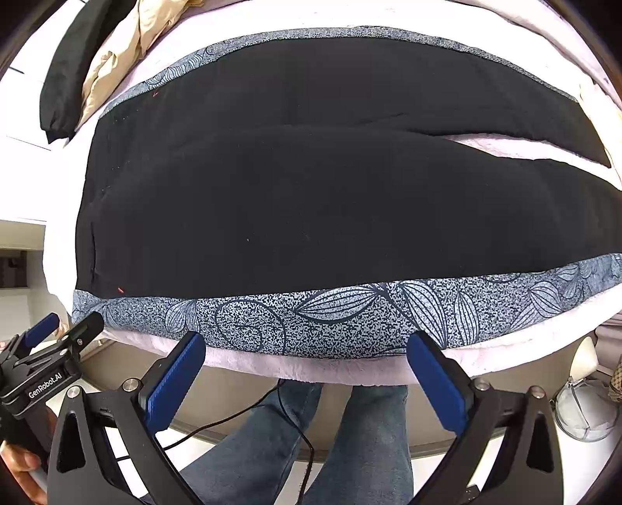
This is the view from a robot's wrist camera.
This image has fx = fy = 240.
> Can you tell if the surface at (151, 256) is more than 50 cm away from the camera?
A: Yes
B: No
B
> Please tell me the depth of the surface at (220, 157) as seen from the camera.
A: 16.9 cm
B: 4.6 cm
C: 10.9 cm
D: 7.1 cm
A
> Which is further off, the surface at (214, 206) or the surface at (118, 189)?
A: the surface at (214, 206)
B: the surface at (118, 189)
B
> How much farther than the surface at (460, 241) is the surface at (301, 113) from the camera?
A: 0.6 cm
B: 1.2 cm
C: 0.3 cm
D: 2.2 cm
D
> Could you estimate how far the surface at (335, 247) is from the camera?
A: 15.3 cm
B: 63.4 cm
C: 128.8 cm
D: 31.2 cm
A
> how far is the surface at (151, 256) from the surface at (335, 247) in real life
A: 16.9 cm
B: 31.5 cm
A
